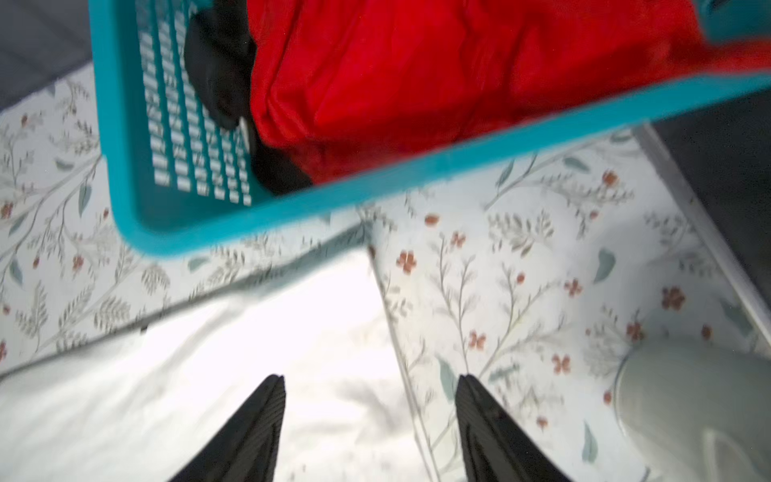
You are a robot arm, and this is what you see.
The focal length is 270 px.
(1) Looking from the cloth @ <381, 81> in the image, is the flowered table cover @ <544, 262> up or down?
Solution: down
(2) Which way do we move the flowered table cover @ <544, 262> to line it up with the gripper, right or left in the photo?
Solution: left
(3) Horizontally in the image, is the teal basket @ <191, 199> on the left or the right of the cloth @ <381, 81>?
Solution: left
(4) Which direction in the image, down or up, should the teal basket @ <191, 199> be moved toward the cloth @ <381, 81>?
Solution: up
